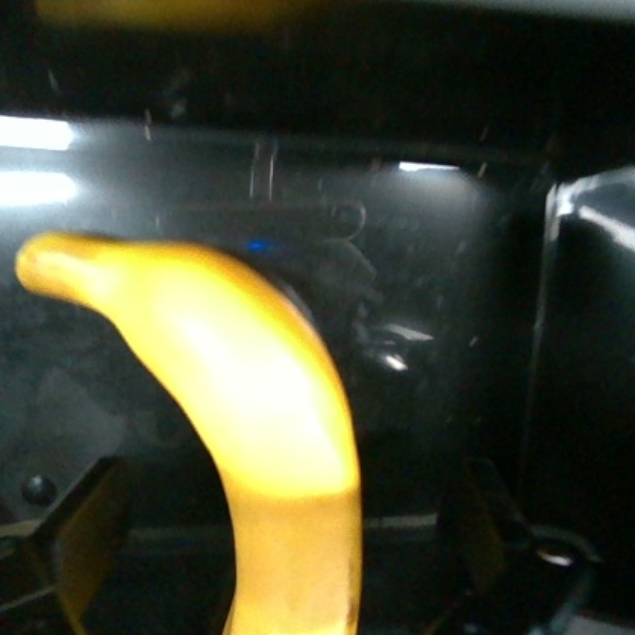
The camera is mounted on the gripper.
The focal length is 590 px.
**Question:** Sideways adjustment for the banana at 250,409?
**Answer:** 0.3 inches to the left

